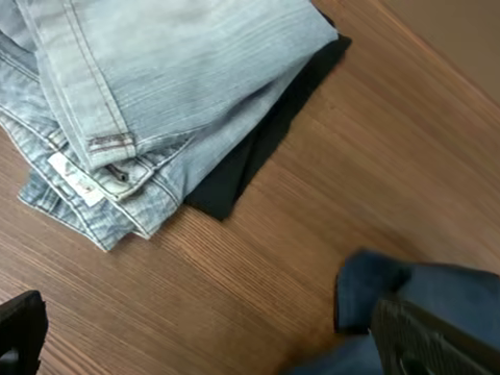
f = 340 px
Which side of the blue garment near [457, 292] do I nudge, right or left, so it ends up farther from the middle of the image?
Answer: Left
Should a person facing the camera turn right to look at the blue garment near [457, 292]?
Answer: No
